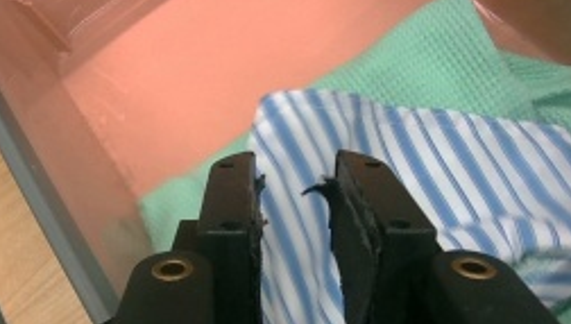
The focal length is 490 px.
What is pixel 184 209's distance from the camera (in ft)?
0.555

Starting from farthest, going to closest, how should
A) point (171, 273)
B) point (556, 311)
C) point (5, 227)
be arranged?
point (5, 227) > point (556, 311) > point (171, 273)

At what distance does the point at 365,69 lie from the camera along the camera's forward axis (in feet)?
0.635

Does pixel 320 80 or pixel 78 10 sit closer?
pixel 320 80

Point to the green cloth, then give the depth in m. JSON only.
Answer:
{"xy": [506, 75], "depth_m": 0.186}

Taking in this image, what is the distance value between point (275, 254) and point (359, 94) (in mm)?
76

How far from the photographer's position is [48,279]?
0.203 m

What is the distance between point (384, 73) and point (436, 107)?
0.076 feet

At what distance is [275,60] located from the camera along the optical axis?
0.232 m

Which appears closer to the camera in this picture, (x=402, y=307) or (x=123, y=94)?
(x=402, y=307)

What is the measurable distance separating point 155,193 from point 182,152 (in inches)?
1.63

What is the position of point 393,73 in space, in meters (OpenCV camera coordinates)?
(0.040, -0.033, 0.191)

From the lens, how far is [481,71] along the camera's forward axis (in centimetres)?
18.8

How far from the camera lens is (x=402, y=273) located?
8.2cm

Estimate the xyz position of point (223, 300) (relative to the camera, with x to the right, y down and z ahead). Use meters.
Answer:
(-0.011, 0.023, 0.082)

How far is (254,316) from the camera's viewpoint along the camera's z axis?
84 millimetres

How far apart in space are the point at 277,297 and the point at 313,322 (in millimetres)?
13

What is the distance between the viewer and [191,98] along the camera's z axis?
229mm
